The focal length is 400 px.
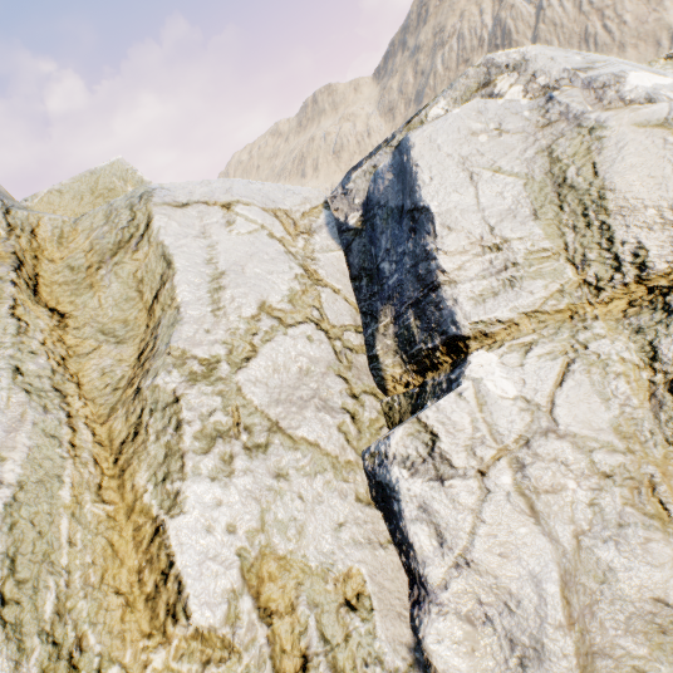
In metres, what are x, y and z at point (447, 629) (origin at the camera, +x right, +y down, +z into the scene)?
(0.86, 2.29, 3.22)

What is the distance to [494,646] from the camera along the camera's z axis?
3.08 m

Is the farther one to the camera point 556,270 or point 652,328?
point 556,270

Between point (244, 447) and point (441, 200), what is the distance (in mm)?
3492

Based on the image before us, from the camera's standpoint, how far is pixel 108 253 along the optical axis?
17.6ft

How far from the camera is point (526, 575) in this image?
122 inches

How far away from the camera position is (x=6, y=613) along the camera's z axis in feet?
7.74

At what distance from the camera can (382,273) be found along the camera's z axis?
5.72 meters

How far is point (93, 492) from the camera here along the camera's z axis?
3.34m

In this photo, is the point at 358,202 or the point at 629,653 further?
the point at 358,202

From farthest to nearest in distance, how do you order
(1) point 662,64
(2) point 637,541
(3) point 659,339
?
(1) point 662,64, (3) point 659,339, (2) point 637,541

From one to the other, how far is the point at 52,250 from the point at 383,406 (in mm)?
4946

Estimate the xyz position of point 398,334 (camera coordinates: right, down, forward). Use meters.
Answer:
(0.78, -0.03, 5.14)

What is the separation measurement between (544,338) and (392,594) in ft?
8.91

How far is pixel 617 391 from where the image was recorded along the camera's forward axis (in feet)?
11.7

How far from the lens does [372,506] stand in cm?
405

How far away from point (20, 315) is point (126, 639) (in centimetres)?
342

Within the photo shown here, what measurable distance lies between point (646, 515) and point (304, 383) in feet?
10.6

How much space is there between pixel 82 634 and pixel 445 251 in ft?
14.7

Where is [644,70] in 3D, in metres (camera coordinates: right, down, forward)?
(3.86, -3.34, 5.14)

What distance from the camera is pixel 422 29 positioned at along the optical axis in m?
77.4

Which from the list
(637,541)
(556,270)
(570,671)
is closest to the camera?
(570,671)

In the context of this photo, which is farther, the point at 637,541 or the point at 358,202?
the point at 358,202
